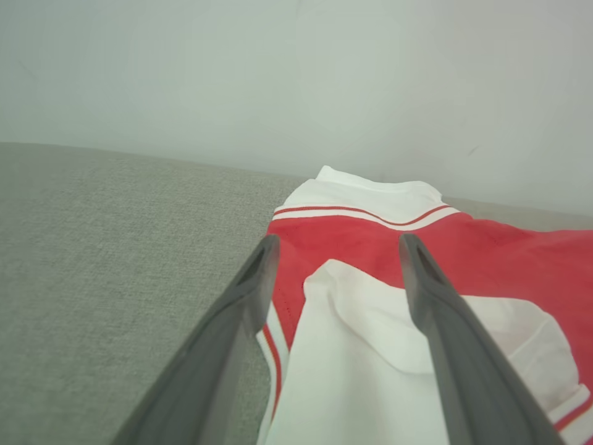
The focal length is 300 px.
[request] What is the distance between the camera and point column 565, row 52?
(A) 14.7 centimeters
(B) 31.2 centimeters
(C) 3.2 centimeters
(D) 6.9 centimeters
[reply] B
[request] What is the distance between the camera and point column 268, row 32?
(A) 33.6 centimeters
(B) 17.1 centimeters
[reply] A
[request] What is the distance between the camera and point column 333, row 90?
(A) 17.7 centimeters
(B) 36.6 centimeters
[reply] B
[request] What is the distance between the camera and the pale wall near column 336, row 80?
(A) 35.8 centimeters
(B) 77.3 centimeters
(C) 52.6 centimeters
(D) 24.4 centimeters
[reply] A
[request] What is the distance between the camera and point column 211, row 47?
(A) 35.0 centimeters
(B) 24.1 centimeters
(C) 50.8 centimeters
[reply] A
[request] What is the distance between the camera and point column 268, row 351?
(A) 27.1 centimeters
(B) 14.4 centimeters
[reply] B
